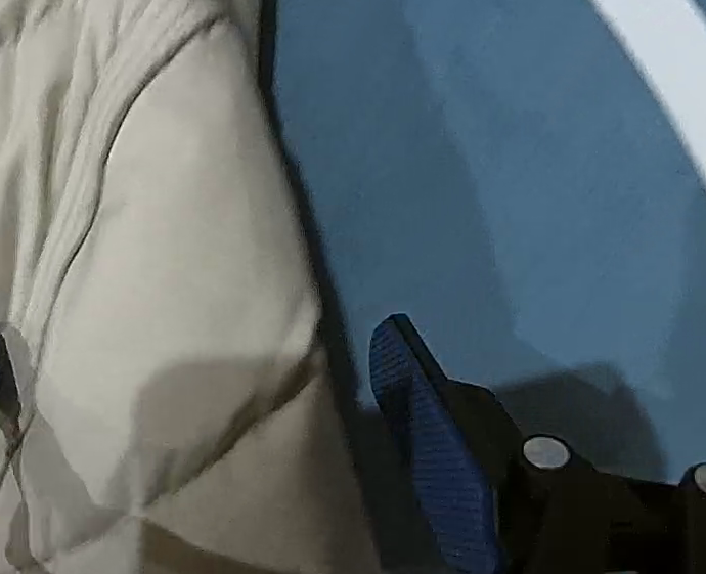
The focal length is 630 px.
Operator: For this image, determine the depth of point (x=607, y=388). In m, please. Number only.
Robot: 0.131
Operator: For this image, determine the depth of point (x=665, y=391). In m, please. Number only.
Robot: 0.128
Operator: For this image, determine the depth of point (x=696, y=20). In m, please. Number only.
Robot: 0.143
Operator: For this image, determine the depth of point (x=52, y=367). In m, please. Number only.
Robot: 0.108
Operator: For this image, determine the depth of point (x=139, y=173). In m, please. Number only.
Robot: 0.109
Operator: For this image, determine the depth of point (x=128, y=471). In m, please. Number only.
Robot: 0.102
